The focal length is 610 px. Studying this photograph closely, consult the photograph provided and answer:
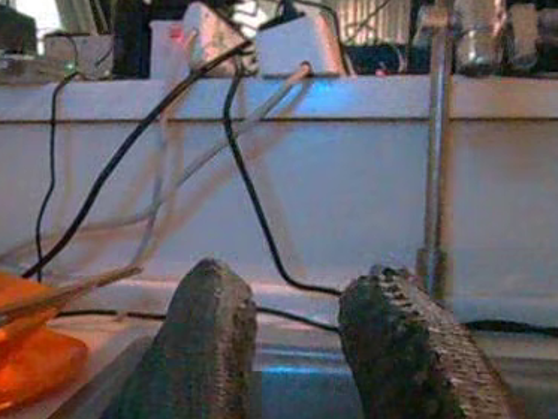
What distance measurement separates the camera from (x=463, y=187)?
55.1cm

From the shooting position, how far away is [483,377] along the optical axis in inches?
2.75

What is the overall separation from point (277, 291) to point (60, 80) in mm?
291

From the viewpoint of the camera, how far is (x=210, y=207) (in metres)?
0.588

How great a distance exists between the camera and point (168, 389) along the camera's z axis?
6.7 centimetres

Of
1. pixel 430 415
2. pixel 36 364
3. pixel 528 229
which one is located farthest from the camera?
pixel 528 229

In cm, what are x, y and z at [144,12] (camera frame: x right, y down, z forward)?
(-14.0, -20.2, 62.6)

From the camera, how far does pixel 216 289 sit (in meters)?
0.091

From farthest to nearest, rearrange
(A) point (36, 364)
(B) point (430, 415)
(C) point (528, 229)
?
1. (C) point (528, 229)
2. (A) point (36, 364)
3. (B) point (430, 415)

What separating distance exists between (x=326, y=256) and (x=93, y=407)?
0.254m

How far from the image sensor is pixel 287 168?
0.570 meters

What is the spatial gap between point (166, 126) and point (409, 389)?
528mm

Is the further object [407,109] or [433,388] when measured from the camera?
[407,109]

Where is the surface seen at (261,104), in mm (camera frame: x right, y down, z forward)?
(-17, -92, 534)

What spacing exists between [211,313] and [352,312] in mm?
30

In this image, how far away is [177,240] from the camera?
599 mm

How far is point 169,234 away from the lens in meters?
0.599

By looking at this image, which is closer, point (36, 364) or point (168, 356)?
point (168, 356)

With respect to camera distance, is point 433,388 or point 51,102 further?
point 51,102

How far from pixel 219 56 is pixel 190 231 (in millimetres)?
169

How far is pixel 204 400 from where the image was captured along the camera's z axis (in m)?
0.066

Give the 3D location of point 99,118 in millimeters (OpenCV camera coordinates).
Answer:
(-174, -86, 578)

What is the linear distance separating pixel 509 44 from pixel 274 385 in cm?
32.3
